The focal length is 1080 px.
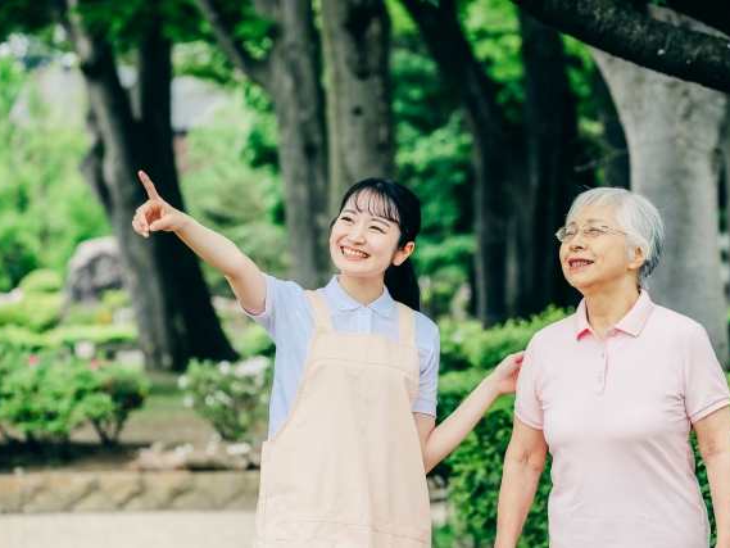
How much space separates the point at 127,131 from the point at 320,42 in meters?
3.12

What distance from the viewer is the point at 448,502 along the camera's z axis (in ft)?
20.6

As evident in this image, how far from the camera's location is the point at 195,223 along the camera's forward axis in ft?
9.55

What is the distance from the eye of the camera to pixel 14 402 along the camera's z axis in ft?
29.9

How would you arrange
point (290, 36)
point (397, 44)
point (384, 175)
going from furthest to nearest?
1. point (397, 44)
2. point (290, 36)
3. point (384, 175)

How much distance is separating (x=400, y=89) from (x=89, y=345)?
30.2 ft

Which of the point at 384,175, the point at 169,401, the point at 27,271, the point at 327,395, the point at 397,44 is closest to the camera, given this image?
the point at 327,395

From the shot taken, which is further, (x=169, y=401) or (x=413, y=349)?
(x=169, y=401)

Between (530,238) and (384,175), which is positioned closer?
(384,175)

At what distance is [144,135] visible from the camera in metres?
16.3

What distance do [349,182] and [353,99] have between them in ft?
2.30

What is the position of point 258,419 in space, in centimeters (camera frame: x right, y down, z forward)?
(-94, 128, 961)

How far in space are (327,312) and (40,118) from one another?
1408 inches

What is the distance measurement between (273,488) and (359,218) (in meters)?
0.80

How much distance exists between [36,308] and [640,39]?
28.6 metres

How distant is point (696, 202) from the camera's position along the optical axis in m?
6.79

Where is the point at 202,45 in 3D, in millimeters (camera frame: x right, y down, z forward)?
(-3016, -4227, 20117)

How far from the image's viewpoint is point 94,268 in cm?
3618

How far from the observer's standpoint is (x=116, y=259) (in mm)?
36826

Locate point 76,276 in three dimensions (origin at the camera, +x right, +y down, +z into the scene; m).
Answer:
(-9.51, 0.08, 35.87)

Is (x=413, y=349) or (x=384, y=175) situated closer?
(x=413, y=349)

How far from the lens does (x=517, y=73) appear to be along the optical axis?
20325 mm

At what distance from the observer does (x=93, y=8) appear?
12195 mm
